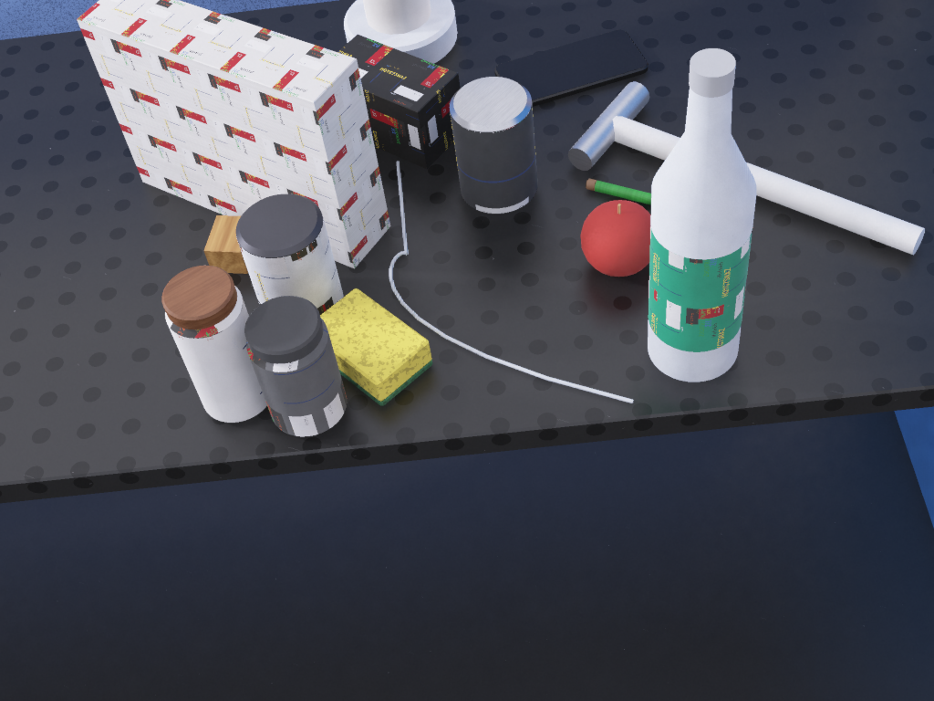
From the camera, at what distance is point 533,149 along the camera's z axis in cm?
115.2

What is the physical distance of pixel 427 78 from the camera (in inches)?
47.50

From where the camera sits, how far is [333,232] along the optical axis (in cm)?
113.3

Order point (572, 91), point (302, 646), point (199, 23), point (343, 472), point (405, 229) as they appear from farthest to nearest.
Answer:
1. point (343, 472)
2. point (302, 646)
3. point (572, 91)
4. point (405, 229)
5. point (199, 23)

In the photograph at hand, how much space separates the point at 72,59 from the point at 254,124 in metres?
0.434

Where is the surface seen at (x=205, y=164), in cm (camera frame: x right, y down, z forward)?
(-24.3, -17.3, 117.0)

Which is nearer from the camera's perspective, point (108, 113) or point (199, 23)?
point (199, 23)

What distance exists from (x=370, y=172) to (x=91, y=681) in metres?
0.900

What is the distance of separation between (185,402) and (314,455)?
12.9 centimetres

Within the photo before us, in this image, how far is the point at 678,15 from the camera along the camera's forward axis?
134.6 centimetres

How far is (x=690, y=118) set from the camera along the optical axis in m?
0.863

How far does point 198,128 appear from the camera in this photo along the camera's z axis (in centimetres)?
113.0

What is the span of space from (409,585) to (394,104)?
2.467ft

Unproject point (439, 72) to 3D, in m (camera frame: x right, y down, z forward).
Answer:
(-0.027, -0.267, 1.210)

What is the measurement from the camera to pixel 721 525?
5.625 feet

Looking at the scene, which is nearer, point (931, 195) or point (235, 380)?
point (235, 380)

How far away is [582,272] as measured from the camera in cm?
113.1
